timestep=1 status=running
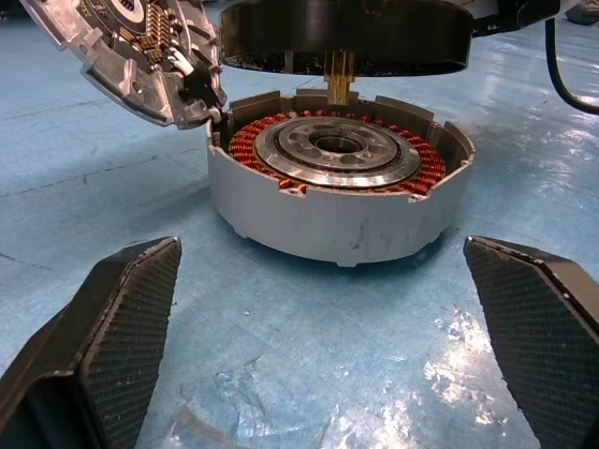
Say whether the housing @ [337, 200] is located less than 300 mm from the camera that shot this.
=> yes
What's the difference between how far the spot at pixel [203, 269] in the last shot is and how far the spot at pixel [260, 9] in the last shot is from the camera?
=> 20 mm
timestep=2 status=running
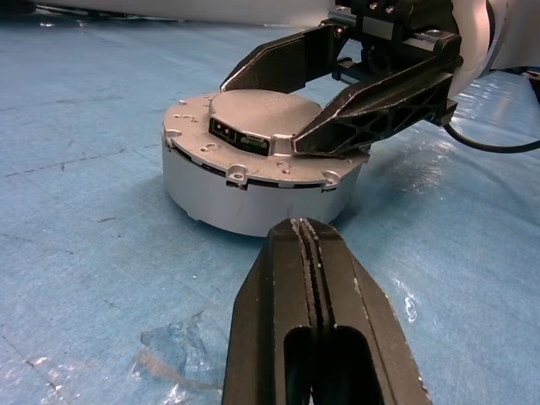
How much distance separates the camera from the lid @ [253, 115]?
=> 140 mm
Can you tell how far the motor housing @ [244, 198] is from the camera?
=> 126 mm
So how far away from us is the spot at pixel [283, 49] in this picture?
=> 168 mm
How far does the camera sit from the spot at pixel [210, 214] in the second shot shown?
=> 135 mm
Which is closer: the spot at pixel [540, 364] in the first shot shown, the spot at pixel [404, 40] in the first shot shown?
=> the spot at pixel [540, 364] in the first shot shown
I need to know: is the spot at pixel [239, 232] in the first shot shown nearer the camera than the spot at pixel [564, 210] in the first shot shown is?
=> yes
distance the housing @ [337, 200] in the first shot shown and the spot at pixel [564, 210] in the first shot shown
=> 123 mm
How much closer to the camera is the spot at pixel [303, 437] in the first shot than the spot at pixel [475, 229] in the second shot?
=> 92 mm
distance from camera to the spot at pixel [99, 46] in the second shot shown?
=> 400 mm
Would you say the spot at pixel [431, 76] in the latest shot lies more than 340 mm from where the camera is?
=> no
